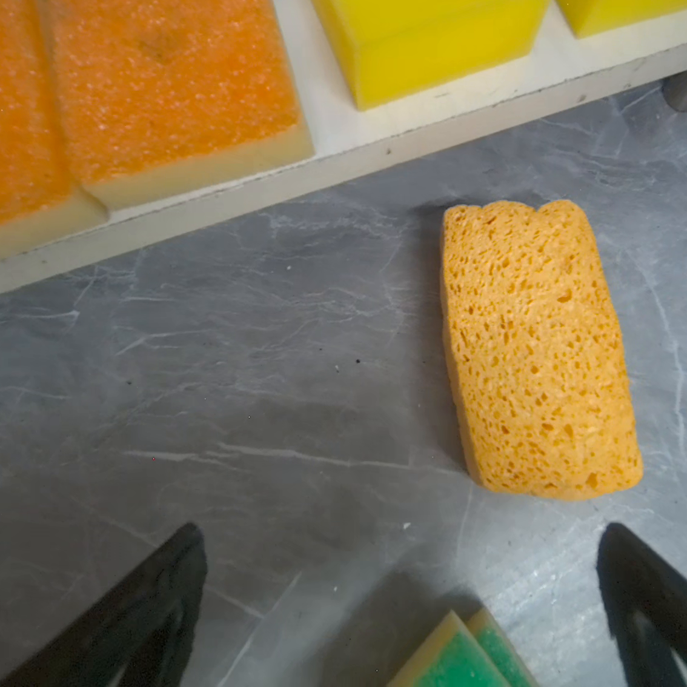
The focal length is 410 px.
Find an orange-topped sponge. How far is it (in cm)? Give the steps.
Pixel: (169, 62)
Edge pixels: (57, 90), (279, 34)
Apparent size = sqrt((279 - 57)^2 + (90 - 34)^2) = 229 px
Physical size: about 6.7 cm
Distance = focal length * physical size / apparent size = 410 * 6.7 / 229 = 12.0 cm
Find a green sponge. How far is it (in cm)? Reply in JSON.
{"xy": [500, 645], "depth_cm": 14.7}
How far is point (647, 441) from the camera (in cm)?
18.5
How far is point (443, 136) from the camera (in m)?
0.15
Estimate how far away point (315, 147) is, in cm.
14.2
